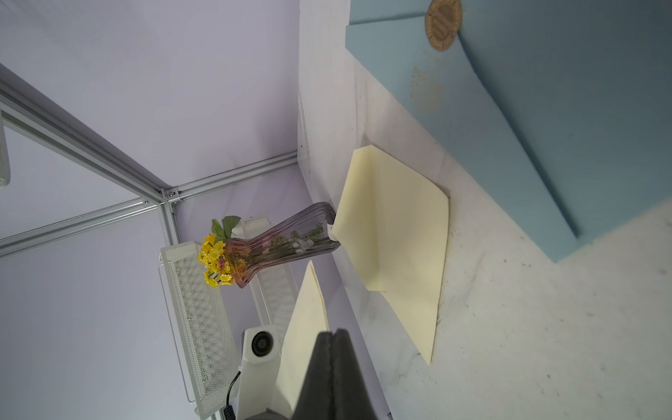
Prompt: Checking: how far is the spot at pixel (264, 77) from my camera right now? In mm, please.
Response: Approximately 435 millimetres.

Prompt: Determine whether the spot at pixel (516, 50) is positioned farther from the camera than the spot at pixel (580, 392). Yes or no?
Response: no

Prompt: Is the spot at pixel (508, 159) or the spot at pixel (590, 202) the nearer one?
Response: It looks like the spot at pixel (590, 202) is nearer.

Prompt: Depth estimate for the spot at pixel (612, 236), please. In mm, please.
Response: The spot at pixel (612, 236) sits about 96 millimetres away.

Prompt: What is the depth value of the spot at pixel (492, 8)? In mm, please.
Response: Maybe 107 millimetres.

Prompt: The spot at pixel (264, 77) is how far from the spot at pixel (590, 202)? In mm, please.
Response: Roughly 463 millimetres.

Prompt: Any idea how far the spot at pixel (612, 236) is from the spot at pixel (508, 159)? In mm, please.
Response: The distance is about 47 millimetres.

